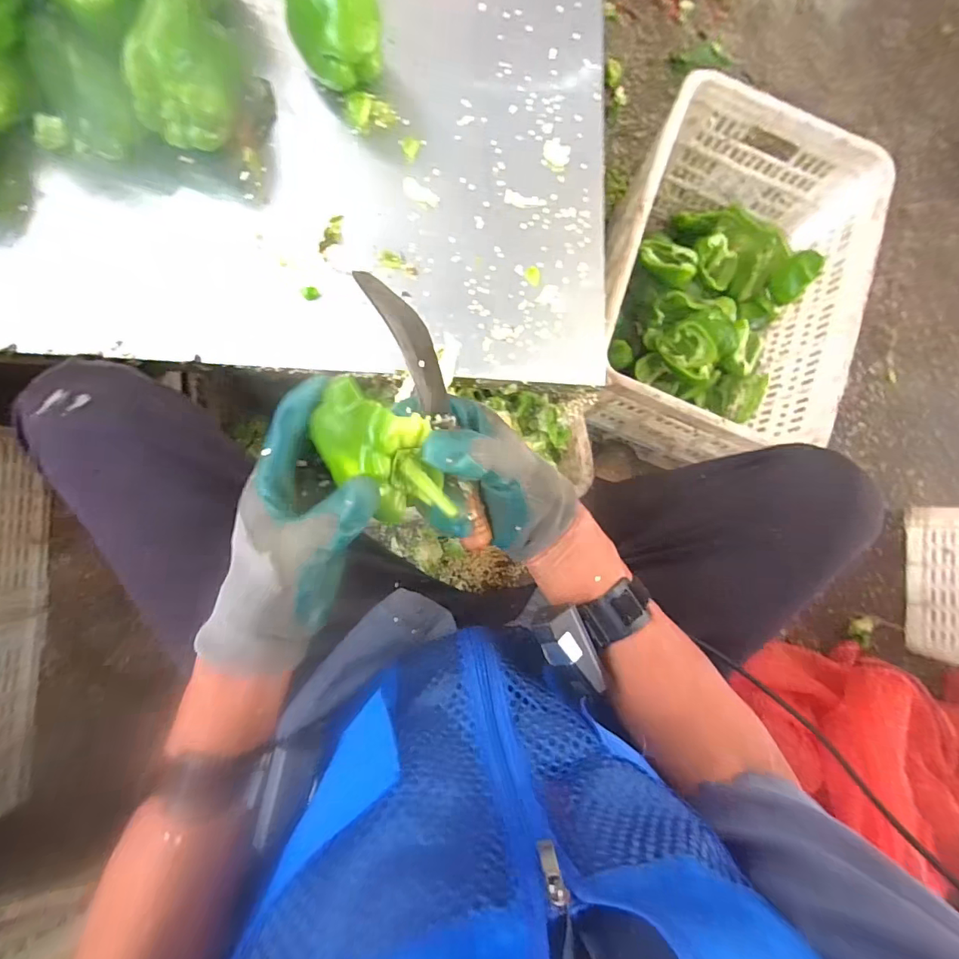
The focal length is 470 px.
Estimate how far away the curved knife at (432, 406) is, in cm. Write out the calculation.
Opposite edges: (368, 273), (482, 550)
Actual size across the line of sight ≈ 21.8 cm
Size in the image = sqrt((482 - 368)^2 + (550 - 273)^2) = 300 px
Distance = focal length * actual size / size in the image = 470 * 21.8 / 300 = 34.2 cm
